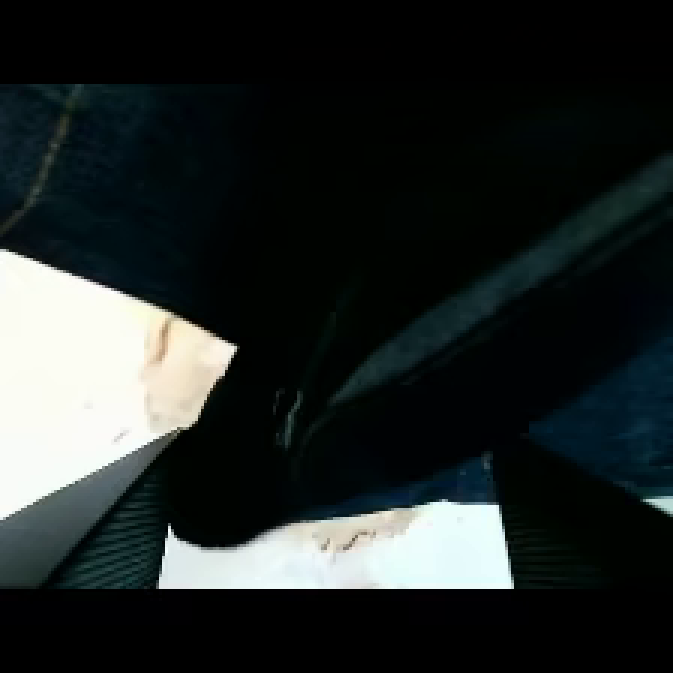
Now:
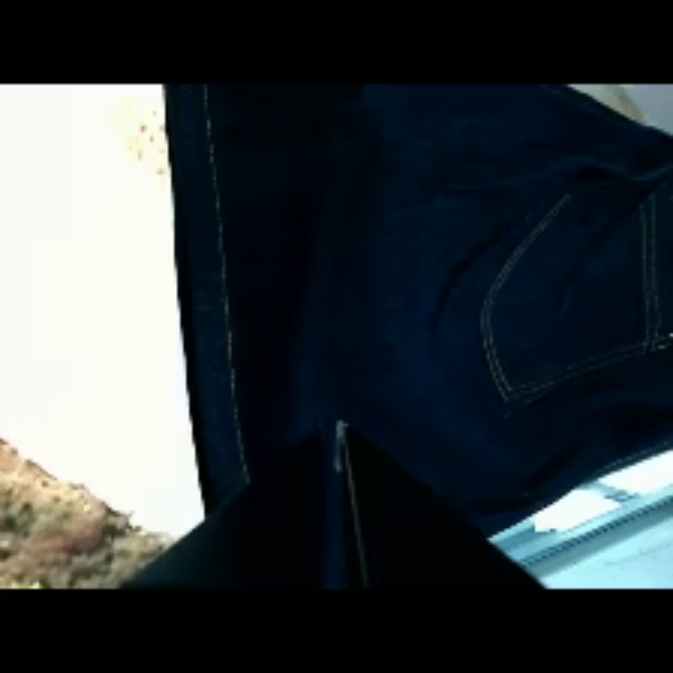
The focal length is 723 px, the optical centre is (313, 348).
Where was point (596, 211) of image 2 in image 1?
out of view
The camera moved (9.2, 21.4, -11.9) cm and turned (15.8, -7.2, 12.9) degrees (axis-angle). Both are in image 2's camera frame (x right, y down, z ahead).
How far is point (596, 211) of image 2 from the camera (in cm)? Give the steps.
In image 1: out of view, so can't triangulate
Estimated depth ≈ 38.7 cm
